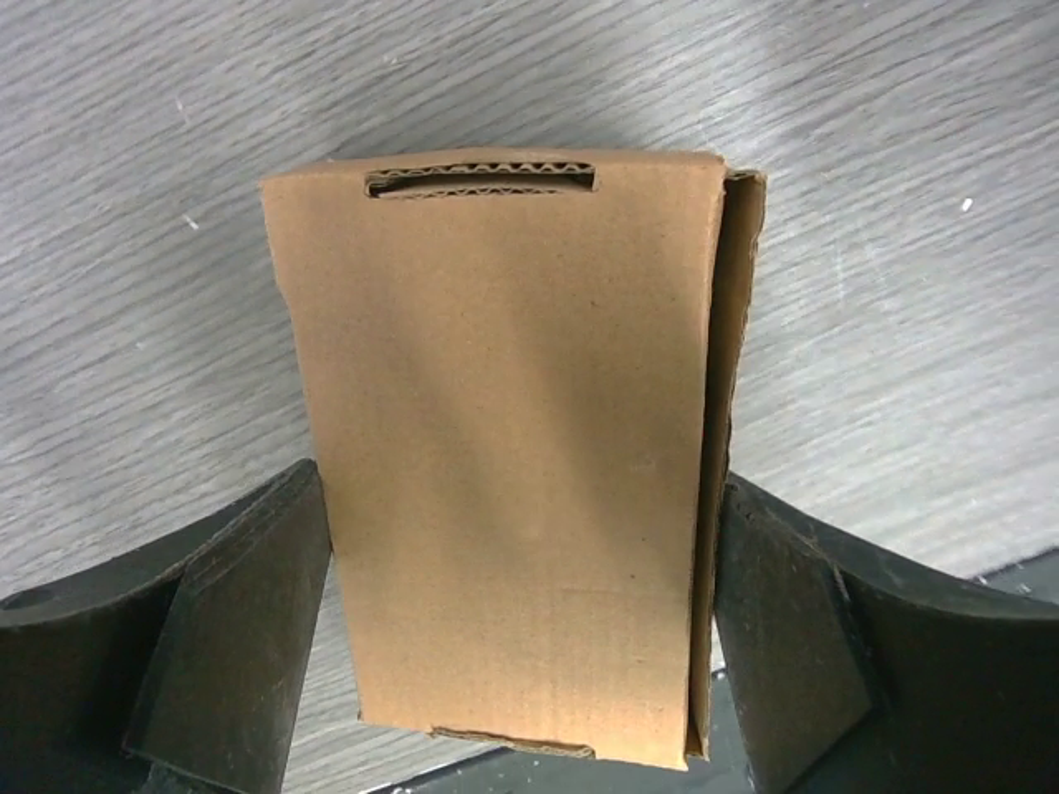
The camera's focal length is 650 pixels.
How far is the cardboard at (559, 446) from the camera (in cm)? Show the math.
Actual size: about 8.0 cm
Edges: (310, 420), (725, 464)
Size in the image = sqrt((725 - 310)^2 + (464 - 420)^2) = 417 px
Depth = focal length * actual size / size in the image = 650 * 8.0 / 417 = 12.5 cm
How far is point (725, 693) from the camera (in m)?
0.20
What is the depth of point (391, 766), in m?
0.20
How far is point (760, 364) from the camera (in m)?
0.16
